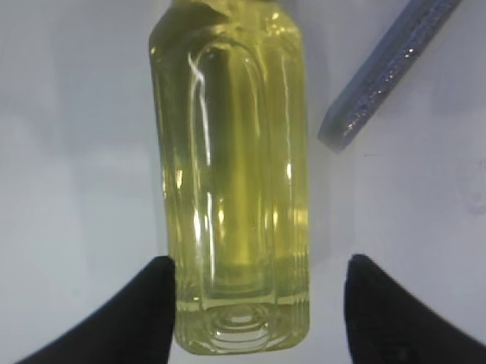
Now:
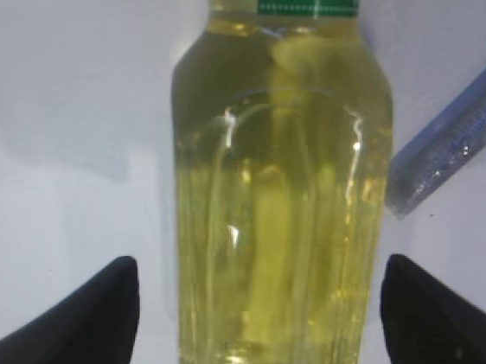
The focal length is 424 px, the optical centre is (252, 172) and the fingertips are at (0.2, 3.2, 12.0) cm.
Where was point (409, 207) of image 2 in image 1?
[343, 143]
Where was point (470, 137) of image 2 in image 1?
[379, 84]
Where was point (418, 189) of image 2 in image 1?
[349, 128]
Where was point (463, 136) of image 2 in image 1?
[374, 83]
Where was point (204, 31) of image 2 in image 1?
[170, 7]
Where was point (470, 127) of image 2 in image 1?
[378, 76]
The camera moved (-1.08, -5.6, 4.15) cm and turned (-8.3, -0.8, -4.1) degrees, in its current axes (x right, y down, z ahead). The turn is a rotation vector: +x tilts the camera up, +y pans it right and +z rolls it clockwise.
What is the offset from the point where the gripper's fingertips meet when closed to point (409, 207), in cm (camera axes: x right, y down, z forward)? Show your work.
Same point in image 1: (343, 143)
Lens distortion: small
Without the rotation = (343, 143) rotated by (8.3, 0.8, 4.1) degrees = (355, 87)
Parallax in y = 87 - 207 = -120 px
Pixels from centre = 87 - 172 = -85 px
Depth = (focal length * move down - pixels from centre * move ahead) / parallax = (424 * (-5.6) - (-85) * 4.15) / (-120) = (-2374.4 - (-352.75)) / (-120) = -2021.65 / (-120) = 16.8 cm
Right of the camera = (x - centre x) * depth / focal length = (409 - 252) * 16.8 / 424 = 6.2 cm
Down from the camera = (y - centre y) * depth / focal length = (207 - 172) * 16.8 / 424 = 1.4 cm
Offset = (right, down, depth) - fingertips = (6.2, 1.4, 16.8) - (0.2, 3.2, 12.0) = (6.0, -1.8, 4.8) cm
Between the fingers? no
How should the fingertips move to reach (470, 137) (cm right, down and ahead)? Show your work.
Same point in image 1: (379, 84)
Lens distortion: small
Without the rotation = (379, 84) rotated by (8.3, 0.8, 4.1) degrees = (399, 27)
Parallax in y = 27 - 137 = -110 px
Pixels from centre = 27 - 172 = -145 px
Depth = (focal length * move down - pixels from centre * move ahead) / parallax = (424 * (-5.6) - (-145) * 4.15) / (-110) = (-2374.4 - (-601.75)) / (-110) = -1772.65 / (-110) = 16.1 cm
Right of the camera = (x - centre x) * depth / focal length = (470 - 252) * 16.1 / 424 = 8.3 cm
Down from the camera = (y - centre y) * depth / focal length = (137 - 172) * 16.1 / 424 = -1.3 cm
Offset = (right, down, depth) - fingertips = (8.3, -1.3, 16.1) - (0.2, 3.2, 12.0) = (8.1, -4.5, 4.1) cm
Between the fingers? no
